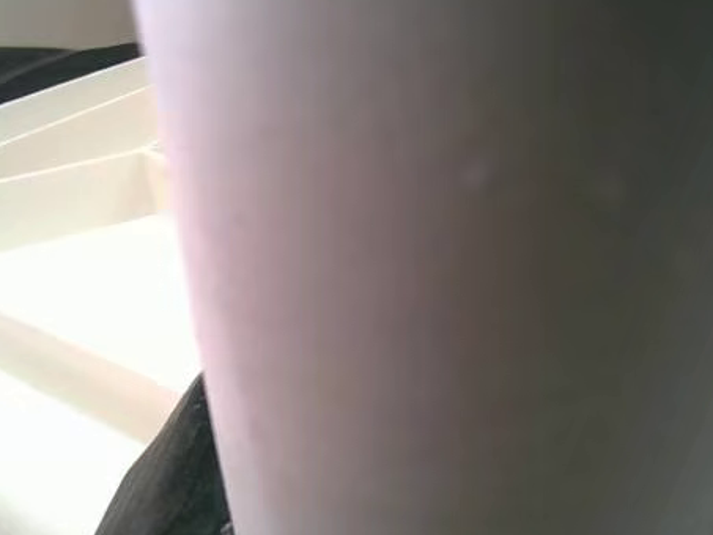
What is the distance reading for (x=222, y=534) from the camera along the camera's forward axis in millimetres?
60

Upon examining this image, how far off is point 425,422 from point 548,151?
0.023m

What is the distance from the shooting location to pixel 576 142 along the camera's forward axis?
0.042 metres

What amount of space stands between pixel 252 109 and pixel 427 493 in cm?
3.5

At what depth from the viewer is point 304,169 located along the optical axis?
0.047m

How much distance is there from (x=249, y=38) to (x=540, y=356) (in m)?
0.032

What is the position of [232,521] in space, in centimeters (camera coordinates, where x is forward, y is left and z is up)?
(6.1, 1.2, -2.5)

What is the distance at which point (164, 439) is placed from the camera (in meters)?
0.071

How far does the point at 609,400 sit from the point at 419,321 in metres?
0.017

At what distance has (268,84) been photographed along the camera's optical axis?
0.153ft

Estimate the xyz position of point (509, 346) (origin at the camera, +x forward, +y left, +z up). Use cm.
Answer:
(4.8, -1.1, -0.6)

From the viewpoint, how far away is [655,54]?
4.0 centimetres

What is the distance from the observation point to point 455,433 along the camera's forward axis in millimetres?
51

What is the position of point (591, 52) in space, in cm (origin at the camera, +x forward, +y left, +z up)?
(4.0, -1.5, 1.3)

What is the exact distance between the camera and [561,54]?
4.0 centimetres

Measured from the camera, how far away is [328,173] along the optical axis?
0.047 metres

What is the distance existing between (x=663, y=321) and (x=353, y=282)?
0.024 meters
